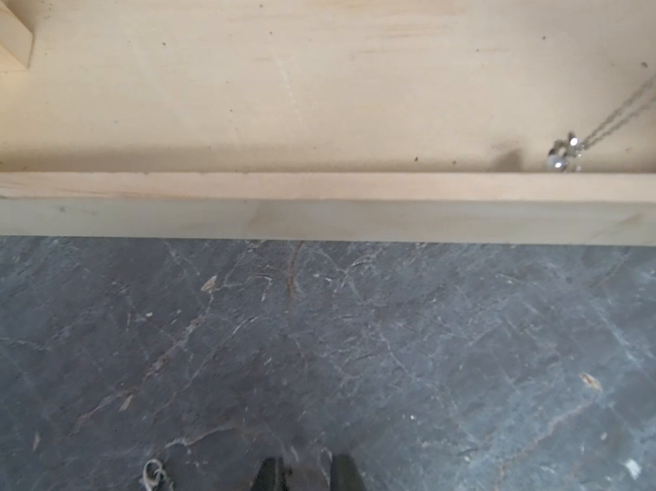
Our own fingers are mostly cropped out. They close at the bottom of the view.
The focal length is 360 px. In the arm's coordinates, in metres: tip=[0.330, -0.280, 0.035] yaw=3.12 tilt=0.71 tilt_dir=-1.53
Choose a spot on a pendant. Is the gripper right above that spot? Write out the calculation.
Pendant: pixel (565, 152)
Going straight down, the gripper lands at: (303, 461)
Error right in the picture ≈ 0.095 m
Error up in the picture ≈ 0.097 m
Picture right, in the arm's axes = (cos(yaw), sin(yaw)) = (cos(3.12), sin(3.12)) = (-1.000, 0.022)
Picture up, in the arm's axes = (-sin(yaw), cos(yaw)) = (-0.022, -1.000)
Move = error right × picture right + error up × picture up = 0.095 × (-1.000, 0.022) + 0.097 × (-0.022, -1.000) = (-0.097, -0.095) m
New position = tip + move = (0.330, -0.280) + (-0.097, -0.095) = (0.233, -0.375) m
Distance to move = √((-0.097)² + (-0.095)²) = 0.136 m
Lined up (within 0.02 m)? 0.136 ≥ 0.02, so no
